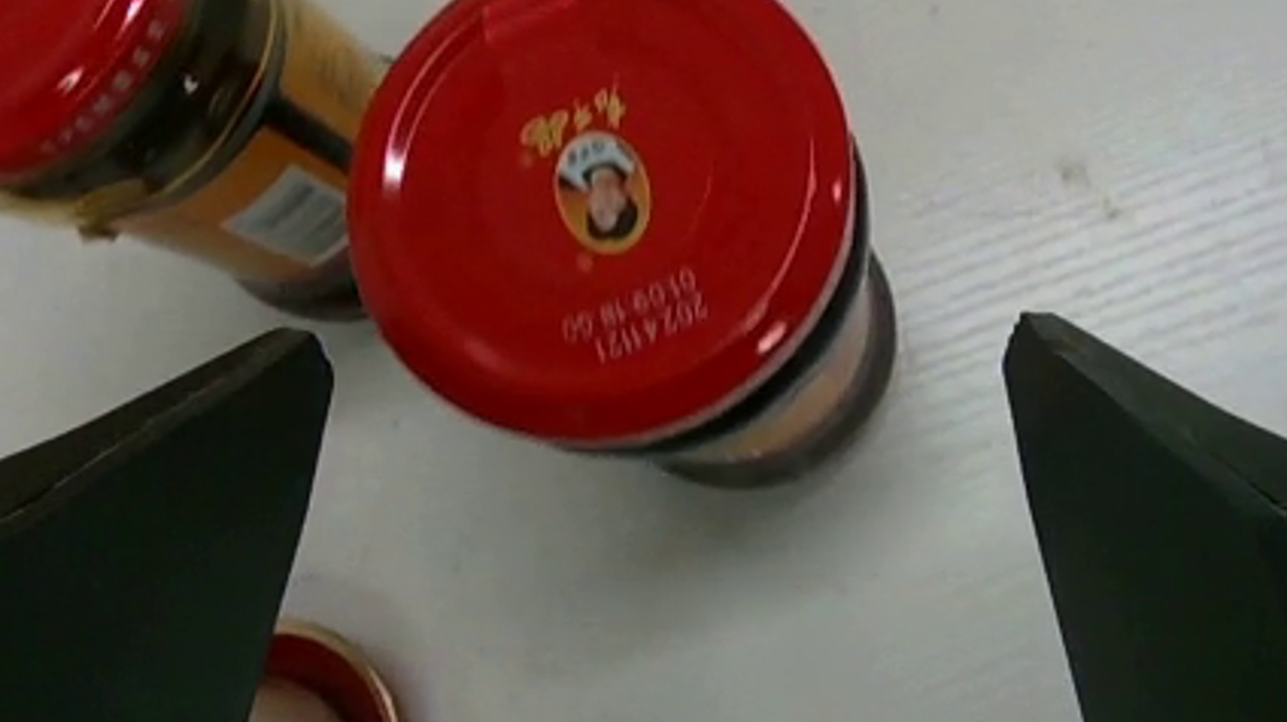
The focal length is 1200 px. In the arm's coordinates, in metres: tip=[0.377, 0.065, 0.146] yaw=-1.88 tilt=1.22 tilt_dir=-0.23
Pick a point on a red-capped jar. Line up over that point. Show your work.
Red-capped jar: at (608, 201)
Going straight down, the gripper lands at: (663, 350)
Error right in the image ≈ -0.005 m
Error up in the image ≈ 0.017 m
Image right, in the arm's axes = (cos(yaw), sin(yaw)) = (cos(-1.88), sin(-1.88)) = (-0.304, -0.953)
Image up, in the arm's axes = (-sin(yaw), cos(yaw)) = (0.953, -0.304)
Move = error right · image right + error up · image up = -0.005 · (-0.304, -0.953) + 0.017 · (0.953, -0.304) = (0.018, 0.000) m
New position = tip + move = (0.377, 0.065) + (0.018, 0.000) = (0.395, 0.065) m
Length of the move = √(0.018² + 0.000²) = 0.018 m
Lined up already (within 0.02 m)? 0.018 < 0.02, so yes
